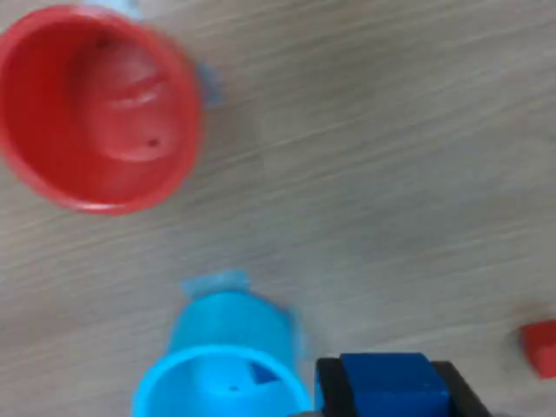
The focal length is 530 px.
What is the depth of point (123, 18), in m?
0.23
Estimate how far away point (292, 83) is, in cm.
30.6
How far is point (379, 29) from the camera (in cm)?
29.4
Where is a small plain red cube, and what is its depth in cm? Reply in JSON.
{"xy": [537, 334], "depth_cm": 35.0}
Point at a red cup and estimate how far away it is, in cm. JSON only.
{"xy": [101, 95], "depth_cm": 30.4}
